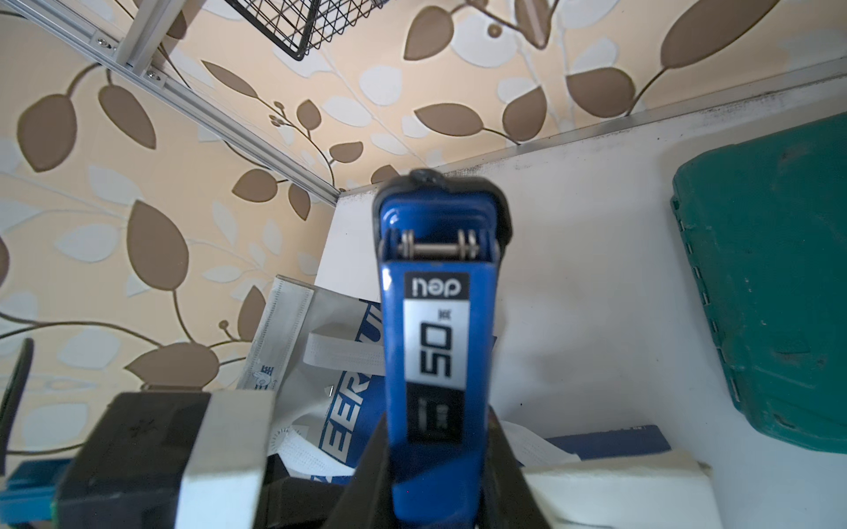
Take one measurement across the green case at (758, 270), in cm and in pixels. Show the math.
True size ≈ 23.5 cm
Opposite edges: (758, 138), (758, 431)
Size in pixels = 431 - 138 = 293 px
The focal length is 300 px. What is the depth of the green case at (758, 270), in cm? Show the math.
Distance from the camera = focal length * true size / size in pixels = 300 * 23.5 / 293 = 24.1 cm
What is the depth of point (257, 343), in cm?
26.2
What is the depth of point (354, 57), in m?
0.425
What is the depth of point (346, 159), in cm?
65.9
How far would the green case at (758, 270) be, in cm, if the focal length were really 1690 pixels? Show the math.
Distance from the camera = focal length * true size / size in pixels = 1690 * 23.5 / 293 = 135.5 cm
